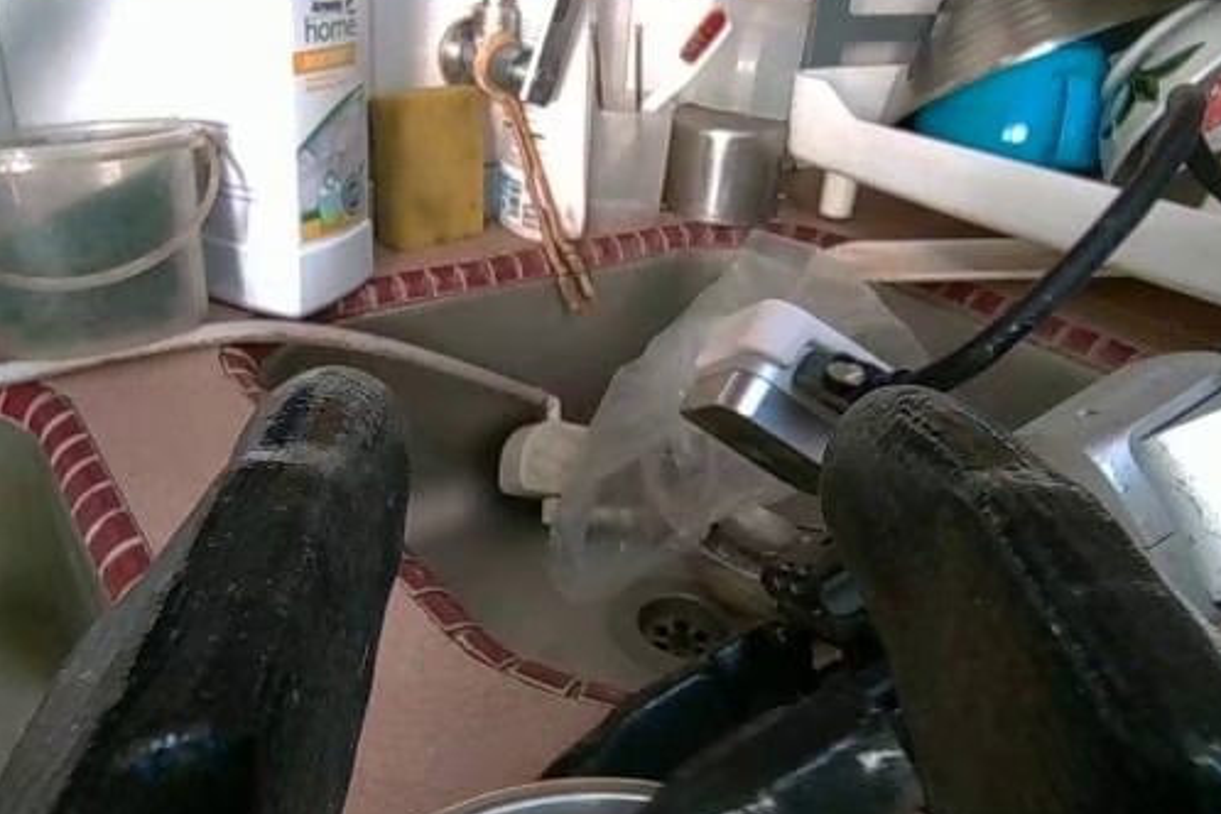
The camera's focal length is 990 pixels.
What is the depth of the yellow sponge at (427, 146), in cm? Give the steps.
Actual size: about 9.1 cm
Endpoints: (427, 89), (427, 243)
Size in pixels = 243 - 89 = 154 px
Depth = focal length * actual size / size in pixels = 990 * 9.1 / 154 = 58.5 cm
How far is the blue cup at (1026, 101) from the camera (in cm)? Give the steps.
Actual size: about 9.2 cm
Endpoints: (949, 94), (1098, 109)
Size in pixels = sqrt((1098 - 949)^2 + (109 - 94)^2) = 150 px
Depth = focal length * actual size / size in pixels = 990 * 9.2 / 150 = 60.7 cm
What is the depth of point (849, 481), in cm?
10.2
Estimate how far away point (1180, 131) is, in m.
0.19
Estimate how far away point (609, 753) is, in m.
0.23
